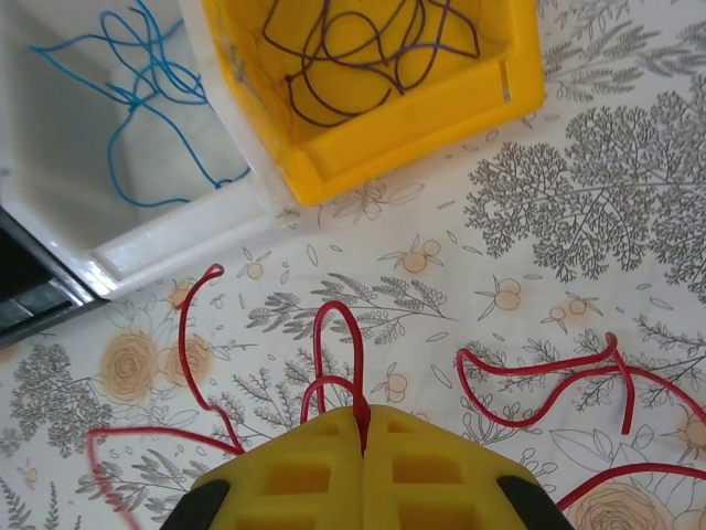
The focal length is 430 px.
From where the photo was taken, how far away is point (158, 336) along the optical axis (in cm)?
25.2

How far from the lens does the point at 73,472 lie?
0.251m

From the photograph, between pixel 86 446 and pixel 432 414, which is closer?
pixel 432 414

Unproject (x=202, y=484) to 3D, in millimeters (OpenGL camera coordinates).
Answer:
(-22, -32, -62)

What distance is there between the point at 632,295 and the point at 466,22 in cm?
15.6

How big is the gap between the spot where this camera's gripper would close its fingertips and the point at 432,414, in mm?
120

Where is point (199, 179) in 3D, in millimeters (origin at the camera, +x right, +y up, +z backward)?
(-95, 52, -260)

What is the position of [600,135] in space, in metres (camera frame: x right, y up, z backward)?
(0.117, 0.062, -0.204)

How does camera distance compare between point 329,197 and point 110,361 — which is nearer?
point 329,197

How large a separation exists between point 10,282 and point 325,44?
21.8 centimetres

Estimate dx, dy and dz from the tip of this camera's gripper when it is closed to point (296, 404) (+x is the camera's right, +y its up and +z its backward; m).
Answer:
(-0.032, -0.036, -0.128)

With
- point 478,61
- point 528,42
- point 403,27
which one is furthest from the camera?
point 403,27

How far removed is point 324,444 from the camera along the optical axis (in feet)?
0.241

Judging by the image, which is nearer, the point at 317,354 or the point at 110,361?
the point at 317,354

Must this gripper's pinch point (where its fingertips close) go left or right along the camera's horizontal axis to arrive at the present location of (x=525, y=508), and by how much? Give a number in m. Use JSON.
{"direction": "right", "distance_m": 0.021}

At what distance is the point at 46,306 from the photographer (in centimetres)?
23.2

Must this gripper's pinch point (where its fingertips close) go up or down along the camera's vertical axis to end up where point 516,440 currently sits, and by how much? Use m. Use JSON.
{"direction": "down", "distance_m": 0.042}

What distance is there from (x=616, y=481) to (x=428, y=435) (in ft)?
0.498

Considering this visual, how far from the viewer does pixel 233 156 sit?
10.10 inches

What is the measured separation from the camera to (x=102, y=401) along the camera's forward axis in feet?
0.836

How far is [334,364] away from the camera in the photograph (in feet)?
0.720

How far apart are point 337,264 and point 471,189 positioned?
7.9cm

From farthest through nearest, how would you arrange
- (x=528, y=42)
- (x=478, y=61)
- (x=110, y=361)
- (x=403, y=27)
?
(x=110, y=361) → (x=403, y=27) → (x=478, y=61) → (x=528, y=42)

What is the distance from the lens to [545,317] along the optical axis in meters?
0.196

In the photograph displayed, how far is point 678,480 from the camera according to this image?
172mm

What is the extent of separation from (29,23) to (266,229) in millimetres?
182

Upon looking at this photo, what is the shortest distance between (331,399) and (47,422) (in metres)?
0.186
